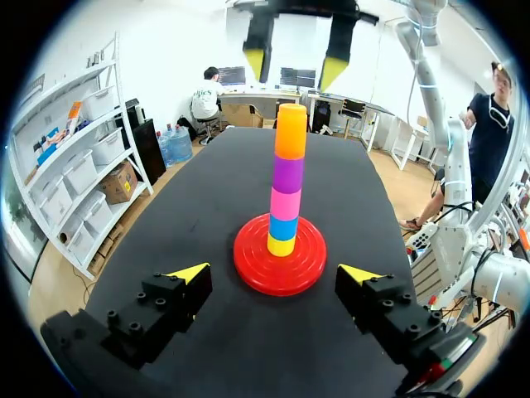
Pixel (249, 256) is 1.0 inches above the table.
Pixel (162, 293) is 8.7 inches above the table.
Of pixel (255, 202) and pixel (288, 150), pixel (255, 202) is lower.
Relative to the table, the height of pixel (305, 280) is 0.9 inches.
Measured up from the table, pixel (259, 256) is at 1.0 inches.
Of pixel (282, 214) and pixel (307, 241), pixel (282, 214) is higher.
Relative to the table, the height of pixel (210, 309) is 0.0 inches.
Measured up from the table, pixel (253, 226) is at 0.9 inches.
